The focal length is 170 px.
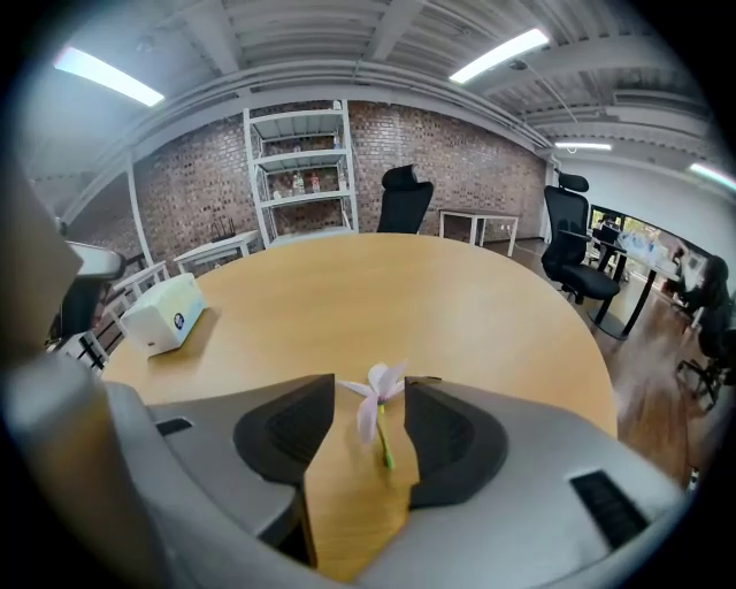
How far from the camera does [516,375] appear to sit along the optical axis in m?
0.130

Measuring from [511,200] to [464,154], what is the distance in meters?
1.697

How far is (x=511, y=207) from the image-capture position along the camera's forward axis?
3.030 m

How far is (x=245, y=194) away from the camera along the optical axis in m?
1.746

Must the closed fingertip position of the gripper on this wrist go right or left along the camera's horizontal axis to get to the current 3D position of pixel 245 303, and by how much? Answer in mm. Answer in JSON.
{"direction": "left", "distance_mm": 246}

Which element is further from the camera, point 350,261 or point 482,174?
point 482,174

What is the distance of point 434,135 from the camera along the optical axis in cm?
203.1

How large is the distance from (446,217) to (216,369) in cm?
325.2

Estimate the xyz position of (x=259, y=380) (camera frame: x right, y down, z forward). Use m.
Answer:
(-0.122, 0.097, 0.162)

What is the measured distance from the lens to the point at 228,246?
1.294m

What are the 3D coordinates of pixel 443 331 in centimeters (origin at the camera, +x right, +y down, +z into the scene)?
(9.1, 4.9, 20.2)

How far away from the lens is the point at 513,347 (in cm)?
15.9

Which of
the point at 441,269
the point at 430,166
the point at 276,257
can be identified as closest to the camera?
the point at 441,269

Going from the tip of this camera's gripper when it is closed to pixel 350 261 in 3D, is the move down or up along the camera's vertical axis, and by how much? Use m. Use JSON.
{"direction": "up", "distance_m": 0.136}

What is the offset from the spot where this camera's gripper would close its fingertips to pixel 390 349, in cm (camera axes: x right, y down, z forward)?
(3.0, 1.1, 8.4)

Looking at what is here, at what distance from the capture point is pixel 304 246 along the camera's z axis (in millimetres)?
674

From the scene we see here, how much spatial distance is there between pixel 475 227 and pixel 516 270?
2192 mm

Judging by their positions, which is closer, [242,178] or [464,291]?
[464,291]

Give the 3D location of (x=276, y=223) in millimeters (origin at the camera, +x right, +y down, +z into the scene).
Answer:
(-1211, -895, 2022)

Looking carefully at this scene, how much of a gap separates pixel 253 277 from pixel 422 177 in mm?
2776

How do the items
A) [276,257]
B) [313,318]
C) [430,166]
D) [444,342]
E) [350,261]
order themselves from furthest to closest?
[430,166], [276,257], [350,261], [313,318], [444,342]

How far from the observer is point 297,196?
1.476 metres

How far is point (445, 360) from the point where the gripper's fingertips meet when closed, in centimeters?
10.5

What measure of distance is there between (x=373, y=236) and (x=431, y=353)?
0.619 metres

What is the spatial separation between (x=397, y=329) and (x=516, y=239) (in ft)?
16.366

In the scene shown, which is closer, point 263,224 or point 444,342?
point 444,342

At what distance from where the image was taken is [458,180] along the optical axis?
246.3 centimetres
